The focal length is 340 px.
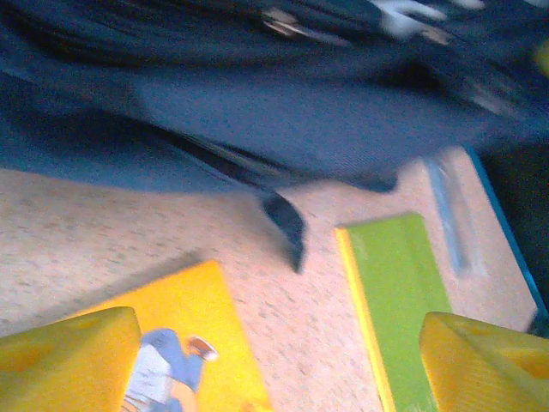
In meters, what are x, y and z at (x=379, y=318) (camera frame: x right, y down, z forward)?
(0.107, 0.115, 0.340)

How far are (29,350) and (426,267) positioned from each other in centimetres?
41.6

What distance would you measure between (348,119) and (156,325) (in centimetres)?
17.3

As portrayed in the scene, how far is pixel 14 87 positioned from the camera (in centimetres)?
18.2

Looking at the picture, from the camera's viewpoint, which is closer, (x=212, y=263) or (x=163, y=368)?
(x=163, y=368)

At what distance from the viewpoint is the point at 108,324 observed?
0.260 ft

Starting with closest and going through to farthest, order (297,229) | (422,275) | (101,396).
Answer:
(101,396), (297,229), (422,275)

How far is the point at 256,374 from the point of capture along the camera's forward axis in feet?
0.793

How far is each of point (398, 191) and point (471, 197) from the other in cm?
18.9

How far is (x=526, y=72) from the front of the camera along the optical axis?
0.534 feet

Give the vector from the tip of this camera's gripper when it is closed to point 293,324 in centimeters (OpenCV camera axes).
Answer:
(1.5, 6.8, 19.3)

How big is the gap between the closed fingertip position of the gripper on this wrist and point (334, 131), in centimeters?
8.9

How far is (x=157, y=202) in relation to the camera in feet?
0.819

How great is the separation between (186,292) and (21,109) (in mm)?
148

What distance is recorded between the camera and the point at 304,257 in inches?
12.26

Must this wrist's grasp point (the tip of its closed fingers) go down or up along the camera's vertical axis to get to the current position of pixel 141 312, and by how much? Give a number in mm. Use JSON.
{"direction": "down", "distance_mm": 35}

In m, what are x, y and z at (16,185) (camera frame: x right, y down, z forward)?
(-0.159, -0.012, 0.204)

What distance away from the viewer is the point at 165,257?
0.242 m

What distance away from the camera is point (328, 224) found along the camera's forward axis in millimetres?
341

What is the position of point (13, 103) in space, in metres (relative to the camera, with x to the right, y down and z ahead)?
(-0.145, -0.057, 0.184)

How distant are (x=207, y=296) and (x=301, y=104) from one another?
157 mm

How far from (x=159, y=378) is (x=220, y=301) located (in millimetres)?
61

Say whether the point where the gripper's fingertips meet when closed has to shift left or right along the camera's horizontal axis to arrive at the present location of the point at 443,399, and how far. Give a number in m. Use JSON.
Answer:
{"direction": "right", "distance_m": 0.040}

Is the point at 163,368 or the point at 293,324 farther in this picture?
the point at 293,324

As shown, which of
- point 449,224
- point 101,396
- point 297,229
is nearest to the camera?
point 101,396

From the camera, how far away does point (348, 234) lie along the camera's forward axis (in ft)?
1.148

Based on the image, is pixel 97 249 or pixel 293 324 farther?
pixel 293 324
